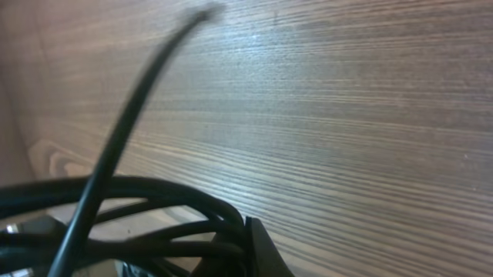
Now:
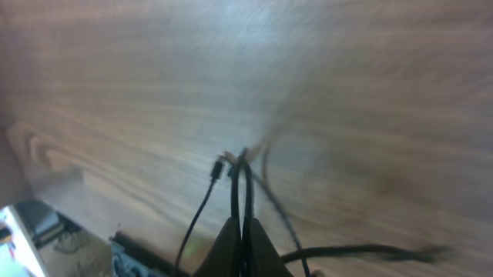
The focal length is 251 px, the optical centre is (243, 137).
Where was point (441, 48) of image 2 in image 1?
[377, 54]
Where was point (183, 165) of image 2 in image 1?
[190, 164]
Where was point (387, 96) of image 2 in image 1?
[345, 91]
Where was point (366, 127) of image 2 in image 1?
[333, 117]
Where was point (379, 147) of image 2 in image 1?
[344, 132]
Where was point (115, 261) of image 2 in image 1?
[123, 267]
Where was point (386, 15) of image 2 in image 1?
[338, 34]
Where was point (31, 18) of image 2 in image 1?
[67, 48]
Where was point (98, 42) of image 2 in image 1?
[123, 64]
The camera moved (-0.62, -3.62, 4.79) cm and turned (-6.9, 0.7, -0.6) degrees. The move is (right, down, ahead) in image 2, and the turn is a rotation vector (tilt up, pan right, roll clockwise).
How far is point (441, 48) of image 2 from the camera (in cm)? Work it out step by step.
Same point in image 1: (377, 54)
Lens distortion: small
With the camera's turn undone = (377, 54) rotated by (6.9, -0.7, 0.6) degrees = (381, 21)
Shift in x = 381 − 441 = -60 px
Pixels from centre = 381 − 243 = 138 px
Depth = (focal length × move right − pixels from centre × move ahead) ÷ shift = (251 × (-0.62) − 138 × 4.79) ÷ (-60) = (-155.62 − 661.02) ÷ (-60) = -816.64 ÷ (-60) = 13.6 cm
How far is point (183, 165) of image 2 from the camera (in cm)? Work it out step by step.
Same point in image 1: (190, 164)
Lens distortion: small
With the camera's turn undone = (190, 164) rotated by (6.9, -0.7, 0.6) degrees = (187, 133)
Shift in y = 133 − 165 = -32 px
Pixels from centre = 133 − 137 = -4 px
Depth = (focal length × move down − pixels from centre × move ahead) ÷ shift = (251 × (-3.62) − (-4) × 4.79) ÷ (-32) = (-908.62 − (-19.16)) ÷ (-32) = -889.46 ÷ (-32) = 27.8 cm
